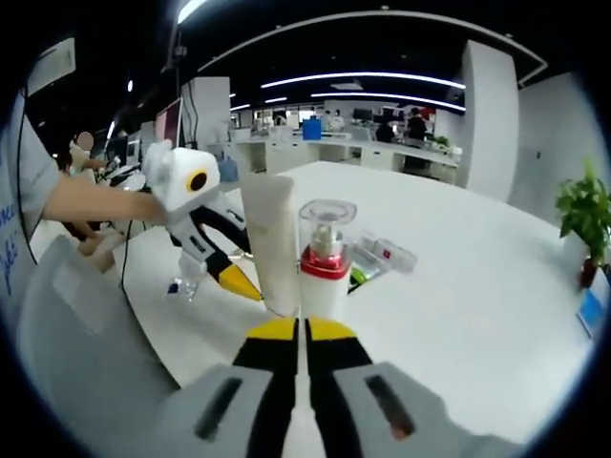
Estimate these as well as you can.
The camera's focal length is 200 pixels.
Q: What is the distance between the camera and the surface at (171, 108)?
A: 0.50 meters or so.
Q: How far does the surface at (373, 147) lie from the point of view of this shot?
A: Approximately 2.20 meters.
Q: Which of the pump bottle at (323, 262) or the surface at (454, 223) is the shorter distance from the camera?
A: the pump bottle at (323, 262)
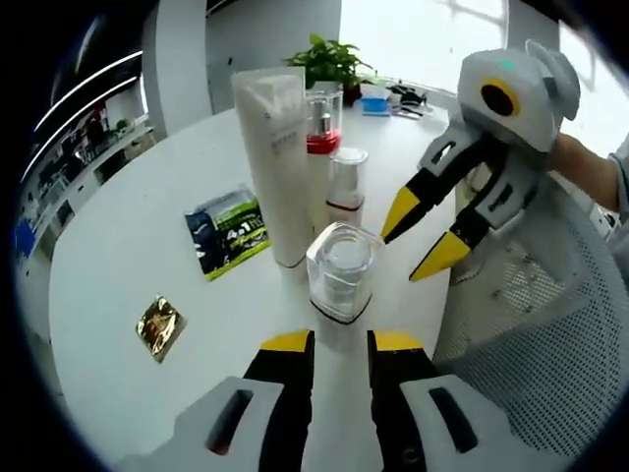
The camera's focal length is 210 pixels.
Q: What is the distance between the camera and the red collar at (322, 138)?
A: 0.15 meters or so.
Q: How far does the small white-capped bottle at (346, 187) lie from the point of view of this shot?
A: Approximately 0.15 meters.
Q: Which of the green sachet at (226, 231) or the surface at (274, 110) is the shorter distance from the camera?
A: the surface at (274, 110)
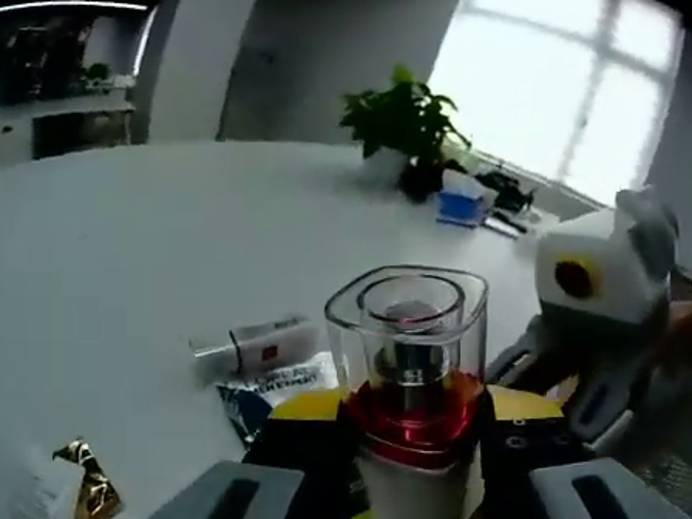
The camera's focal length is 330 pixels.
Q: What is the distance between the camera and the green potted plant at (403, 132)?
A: 0.90 meters or so.
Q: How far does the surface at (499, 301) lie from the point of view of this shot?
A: Approximately 0.49 meters.
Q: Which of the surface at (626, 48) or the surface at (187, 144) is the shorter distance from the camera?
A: the surface at (187, 144)
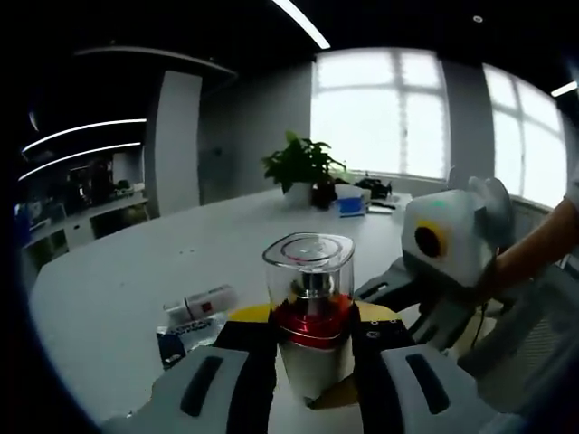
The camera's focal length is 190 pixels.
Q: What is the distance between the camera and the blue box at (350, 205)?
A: 0.78 meters or so.
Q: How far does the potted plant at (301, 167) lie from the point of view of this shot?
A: Approximately 0.89 meters.
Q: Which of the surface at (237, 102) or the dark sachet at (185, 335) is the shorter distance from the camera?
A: the dark sachet at (185, 335)
